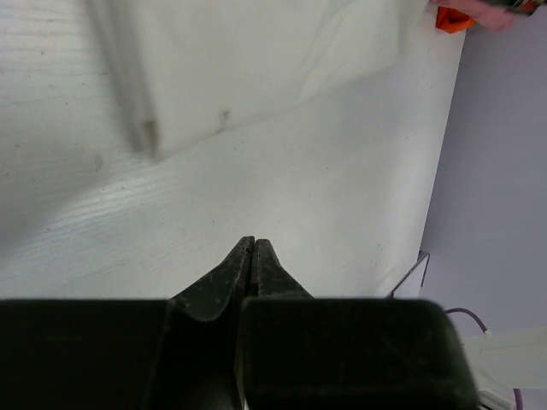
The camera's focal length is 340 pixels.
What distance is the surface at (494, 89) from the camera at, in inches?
22.7

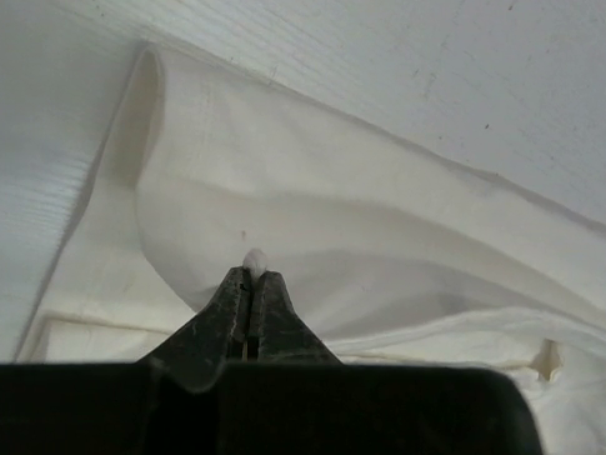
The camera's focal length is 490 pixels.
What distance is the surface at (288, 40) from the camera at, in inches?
8.2

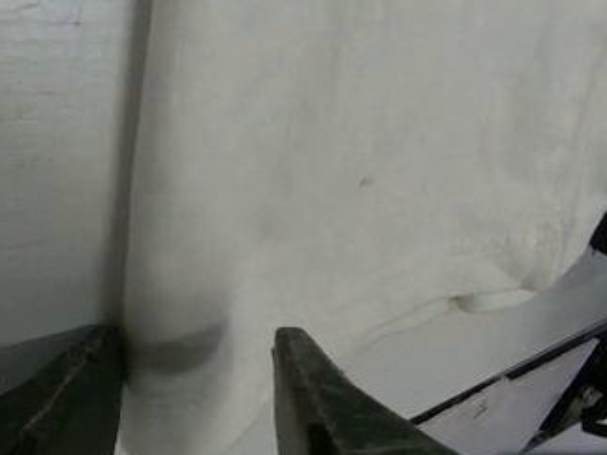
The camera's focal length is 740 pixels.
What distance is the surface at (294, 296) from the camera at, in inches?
6.9

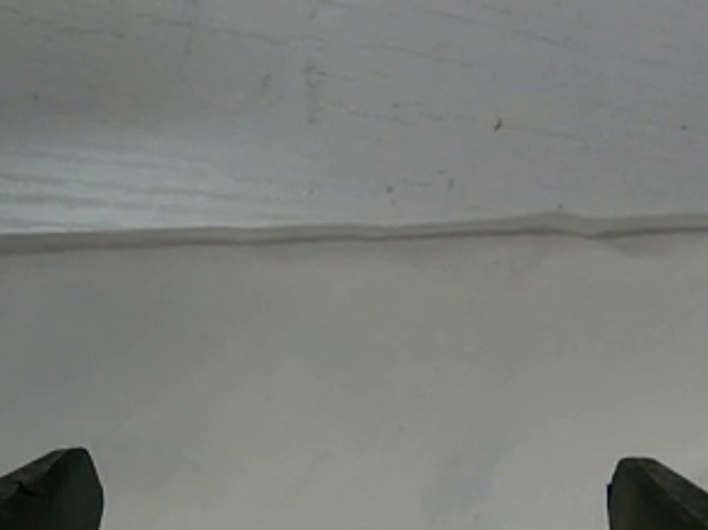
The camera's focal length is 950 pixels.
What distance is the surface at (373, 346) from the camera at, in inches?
9.5

